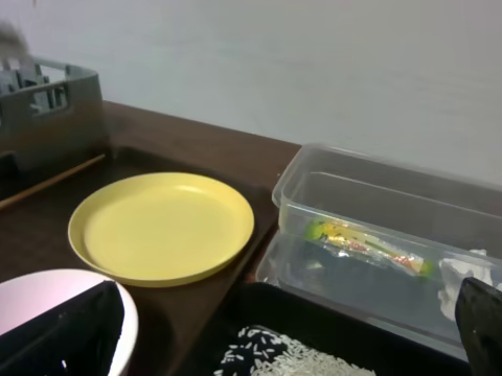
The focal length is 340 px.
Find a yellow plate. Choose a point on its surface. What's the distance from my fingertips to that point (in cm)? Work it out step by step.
Where the fingertips would meet: at (281, 311), depth ≈ 9.5 cm
Yellow plate: at (161, 229), depth ≈ 36.9 cm
Ahead = object depth - fingertip depth = 36.9 - 9.5 = 27.4 cm
Right of the fingertips ≈ -13.2 cm
Down from the fingertips ≈ 1.2 cm
Distance = √(ahead² + right² + down²) = √(27.4² + (-13.2)² + 1.2²) = 30.4 cm
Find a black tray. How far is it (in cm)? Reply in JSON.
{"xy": [260, 306], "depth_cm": 28.5}
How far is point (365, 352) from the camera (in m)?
0.262
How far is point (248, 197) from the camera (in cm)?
44.6
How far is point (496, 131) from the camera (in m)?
0.533
